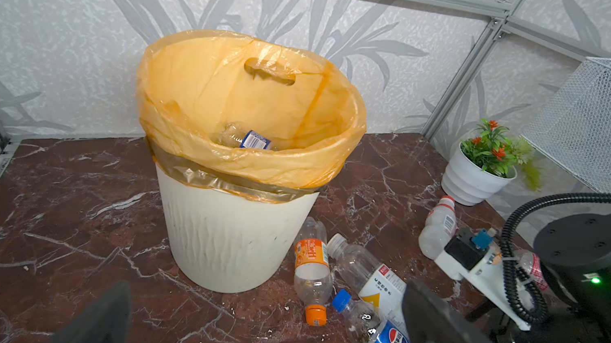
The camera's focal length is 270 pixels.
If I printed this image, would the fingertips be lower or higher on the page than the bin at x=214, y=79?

Lower.

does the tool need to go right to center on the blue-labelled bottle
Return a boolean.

True

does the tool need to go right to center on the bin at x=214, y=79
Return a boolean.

False

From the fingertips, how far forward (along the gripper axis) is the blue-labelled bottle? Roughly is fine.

16 cm.

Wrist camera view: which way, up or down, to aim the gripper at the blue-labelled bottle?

Down.

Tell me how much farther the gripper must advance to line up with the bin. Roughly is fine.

38 cm.

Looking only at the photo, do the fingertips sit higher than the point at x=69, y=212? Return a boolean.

False.

